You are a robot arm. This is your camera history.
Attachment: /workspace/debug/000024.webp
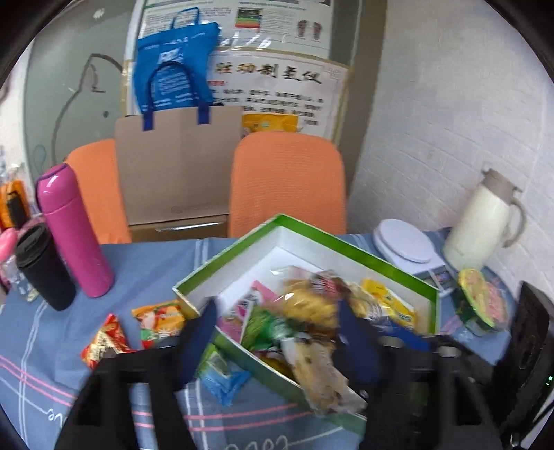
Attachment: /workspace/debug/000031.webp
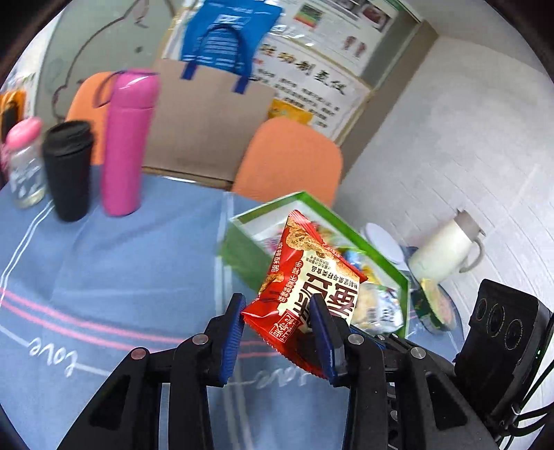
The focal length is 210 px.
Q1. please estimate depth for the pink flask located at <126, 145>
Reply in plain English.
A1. Roughly 7.2 inches from the viewpoint.

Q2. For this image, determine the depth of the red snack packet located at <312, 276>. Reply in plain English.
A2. That's 5.1 inches.

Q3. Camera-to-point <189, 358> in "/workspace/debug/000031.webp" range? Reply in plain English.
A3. Its depth is about 2.5 inches.

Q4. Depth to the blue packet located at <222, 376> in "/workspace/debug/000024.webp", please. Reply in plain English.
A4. It's about 6.9 inches away.

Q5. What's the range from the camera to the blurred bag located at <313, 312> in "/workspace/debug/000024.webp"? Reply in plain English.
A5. Estimated at 7.7 inches.

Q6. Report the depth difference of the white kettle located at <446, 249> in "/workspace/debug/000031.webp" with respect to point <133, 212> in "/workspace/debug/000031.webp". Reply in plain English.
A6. Roughly 8.0 inches.

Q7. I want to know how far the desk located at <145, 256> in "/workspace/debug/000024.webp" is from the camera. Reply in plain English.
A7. I'd say 12.7 inches.

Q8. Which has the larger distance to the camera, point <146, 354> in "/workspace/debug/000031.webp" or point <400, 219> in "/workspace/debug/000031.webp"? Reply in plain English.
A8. Point <400, 219> in "/workspace/debug/000031.webp", by depth.

